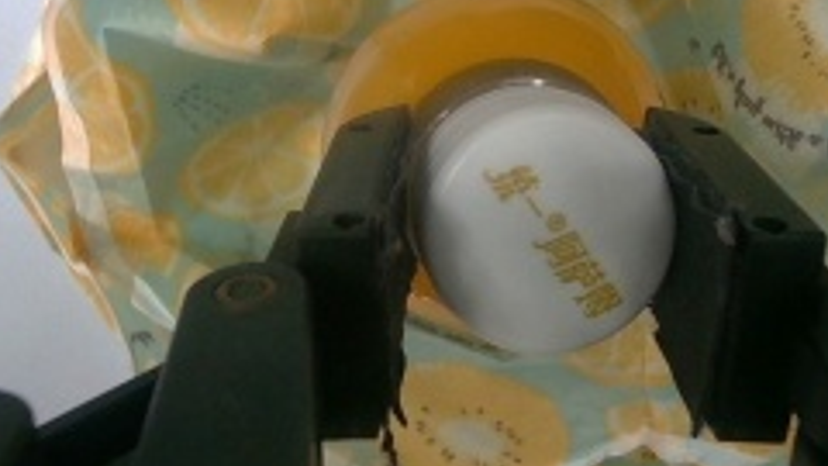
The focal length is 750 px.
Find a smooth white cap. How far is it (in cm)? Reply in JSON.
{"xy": [543, 226], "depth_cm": 8.8}
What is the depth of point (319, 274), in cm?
7.7
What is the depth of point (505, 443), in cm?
18.9
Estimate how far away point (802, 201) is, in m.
0.18
